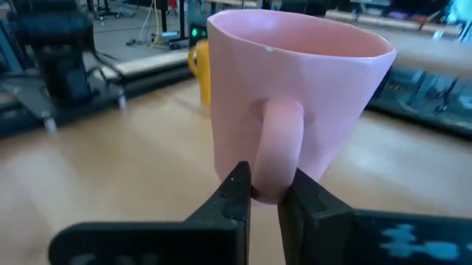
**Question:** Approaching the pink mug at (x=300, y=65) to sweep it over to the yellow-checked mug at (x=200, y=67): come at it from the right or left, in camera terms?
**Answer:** right

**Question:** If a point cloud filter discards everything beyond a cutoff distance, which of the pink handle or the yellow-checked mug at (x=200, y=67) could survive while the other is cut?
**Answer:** the pink handle

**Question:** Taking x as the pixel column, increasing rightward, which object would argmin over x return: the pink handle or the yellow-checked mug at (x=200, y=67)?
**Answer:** the yellow-checked mug

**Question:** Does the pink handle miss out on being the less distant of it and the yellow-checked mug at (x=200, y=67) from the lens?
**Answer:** no

